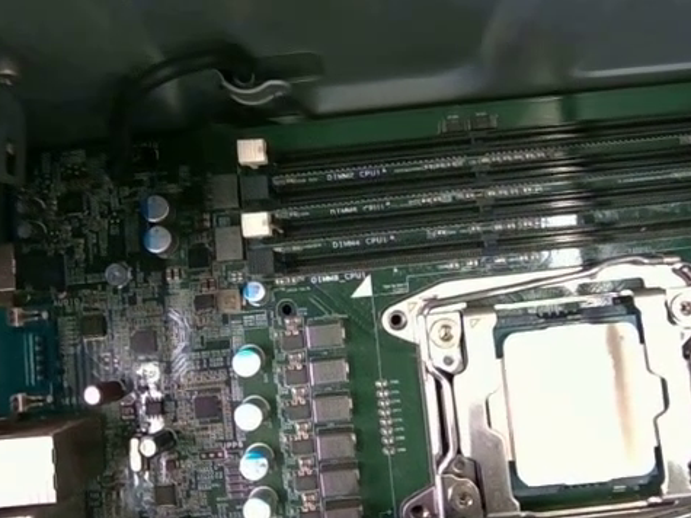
The z-distance from the camera to the spot at (345, 457) is 0.163m.
The z-distance from the camera to the spot at (626, 181) is 0.171m.
The z-distance from the camera to the spot at (104, 90) is 0.145m.
